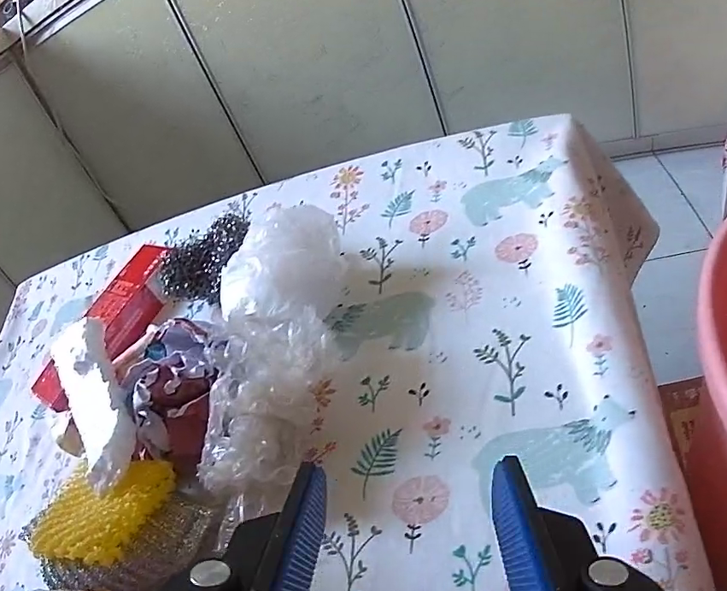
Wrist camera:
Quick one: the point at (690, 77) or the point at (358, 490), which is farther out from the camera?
the point at (690, 77)

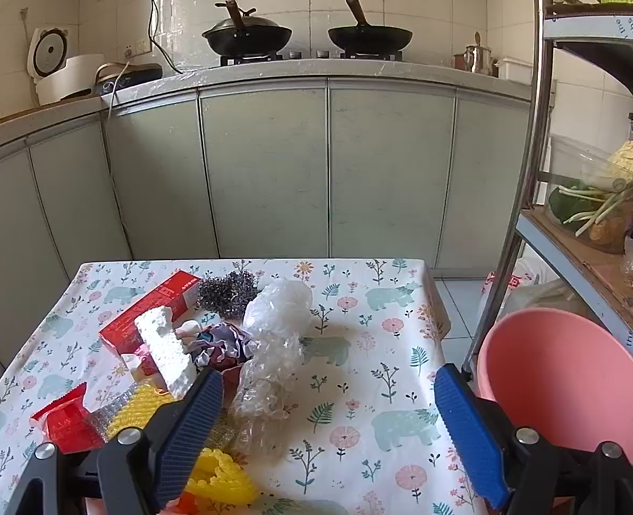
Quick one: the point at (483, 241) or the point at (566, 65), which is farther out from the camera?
the point at (483, 241)

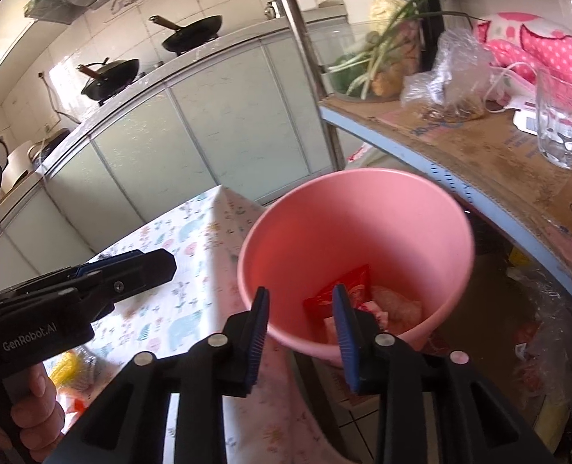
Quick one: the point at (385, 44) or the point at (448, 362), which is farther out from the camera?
the point at (385, 44)

